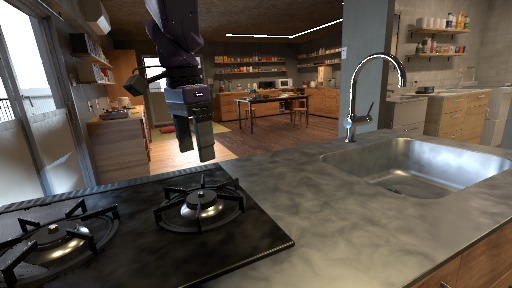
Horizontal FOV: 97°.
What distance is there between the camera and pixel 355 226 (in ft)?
1.490

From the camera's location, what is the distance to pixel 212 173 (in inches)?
28.78

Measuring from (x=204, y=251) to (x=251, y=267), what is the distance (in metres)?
0.086

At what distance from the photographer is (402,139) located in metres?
1.037

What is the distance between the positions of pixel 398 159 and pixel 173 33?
1.092 m

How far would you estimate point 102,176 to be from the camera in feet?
8.849

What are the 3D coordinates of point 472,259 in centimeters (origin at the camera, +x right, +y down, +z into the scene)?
(40.9, 21.8, 43.1)

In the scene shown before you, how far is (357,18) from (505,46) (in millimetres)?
2913

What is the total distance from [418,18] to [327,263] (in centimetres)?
352.1

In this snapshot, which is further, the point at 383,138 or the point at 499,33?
the point at 499,33

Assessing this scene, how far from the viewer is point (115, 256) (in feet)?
1.292

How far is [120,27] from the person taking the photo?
4.546m

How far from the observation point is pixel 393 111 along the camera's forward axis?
249.8cm

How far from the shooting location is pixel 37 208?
0.574 metres

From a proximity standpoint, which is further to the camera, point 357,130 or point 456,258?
point 357,130

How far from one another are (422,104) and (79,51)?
3.884 m

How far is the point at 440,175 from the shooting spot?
93.6 cm

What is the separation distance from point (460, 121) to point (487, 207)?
3290mm

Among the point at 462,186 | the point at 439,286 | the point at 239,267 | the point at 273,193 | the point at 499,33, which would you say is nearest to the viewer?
the point at 239,267

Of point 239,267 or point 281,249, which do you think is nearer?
point 239,267

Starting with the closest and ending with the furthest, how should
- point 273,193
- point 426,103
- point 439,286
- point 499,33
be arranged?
point 439,286
point 273,193
point 426,103
point 499,33

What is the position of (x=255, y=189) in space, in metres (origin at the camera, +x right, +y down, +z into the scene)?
(-0.001, 0.126, 0.633)

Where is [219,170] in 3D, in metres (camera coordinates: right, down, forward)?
(-0.120, 0.087, 0.753)
